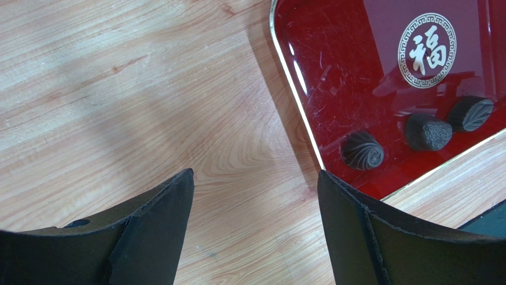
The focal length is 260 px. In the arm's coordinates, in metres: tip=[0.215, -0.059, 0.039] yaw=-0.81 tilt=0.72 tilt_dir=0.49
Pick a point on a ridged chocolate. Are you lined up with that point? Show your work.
Ridged chocolate: at (471, 111)
Going straight down, the gripper lands at: (244, 162)
Error right in the picture ~ 0.182 m
Error up in the picture ~ 0.038 m
Picture right, in the arm's axes = (cos(yaw), sin(yaw)) = (cos(-0.81), sin(-0.81)) = (0.689, -0.724)
Picture up, in the arm's axes = (-sin(yaw), cos(yaw)) = (0.724, 0.689)
Move = error right * picture right + error up * picture up = 0.182 * (0.689, -0.724) + 0.038 * (0.724, 0.689) = (0.153, -0.106) m
New position = tip + move = (0.215, -0.059) + (0.153, -0.106) = (0.368, -0.165) m
Length of the move = sqrt(0.153**2 + (-0.106)**2) = 0.186 m
Lined up (within 0.02 m)? 0.186 >= 0.02, so no
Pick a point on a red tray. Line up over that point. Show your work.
Red tray: at (346, 40)
Going straight down, the gripper lands at: (244, 162)
Error right in the picture ~ 0.071 m
Error up in the picture ~ 0.085 m
Picture right, in the arm's axes = (cos(yaw), sin(yaw)) = (cos(-0.81), sin(-0.81)) = (0.689, -0.724)
Picture up, in the arm's axes = (-sin(yaw), cos(yaw)) = (0.724, 0.689)
Move = error right * picture right + error up * picture up = 0.071 * (0.689, -0.724) + 0.085 * (0.724, 0.689) = (0.110, 0.007) m
New position = tip + move = (0.215, -0.059) + (0.110, 0.007) = (0.325, -0.052) m
Length of the move = sqrt(0.110**2 + 0.007**2) = 0.110 m
Already lined up (within 0.02 m)? 0.110 >= 0.02, so no
